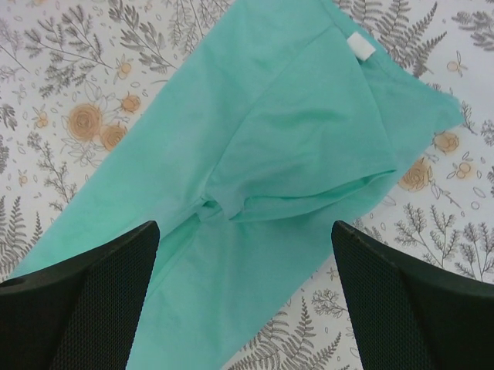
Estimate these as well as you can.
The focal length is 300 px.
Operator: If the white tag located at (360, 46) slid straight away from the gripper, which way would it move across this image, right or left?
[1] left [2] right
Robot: 2
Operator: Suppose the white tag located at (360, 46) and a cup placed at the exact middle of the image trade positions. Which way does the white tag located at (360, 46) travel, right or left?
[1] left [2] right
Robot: 1
